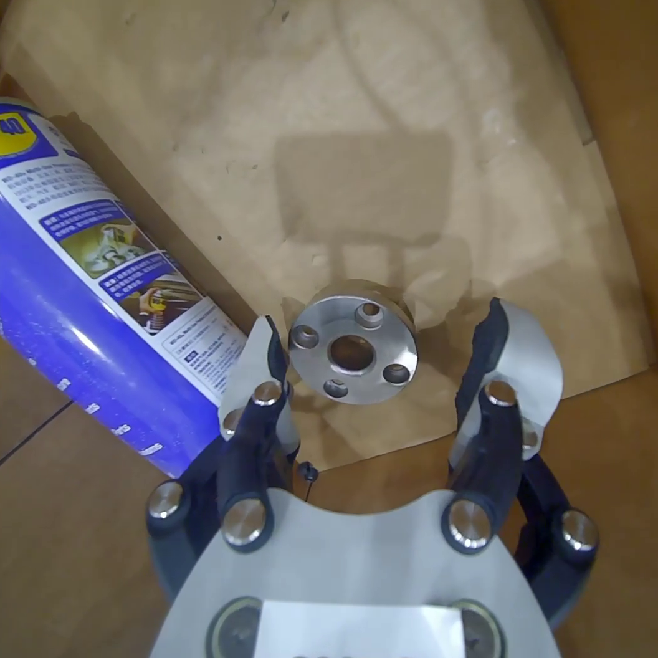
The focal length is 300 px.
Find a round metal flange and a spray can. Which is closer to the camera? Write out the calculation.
Round metal flange: pixel (352, 353), depth ~ 11.7 cm
Spray can: pixel (75, 281), depth ~ 9.2 cm
Compare the depths: 9.2 < 11.7
Answer: spray can
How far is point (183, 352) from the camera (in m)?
0.11
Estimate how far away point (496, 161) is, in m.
0.10
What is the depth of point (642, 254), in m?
0.11
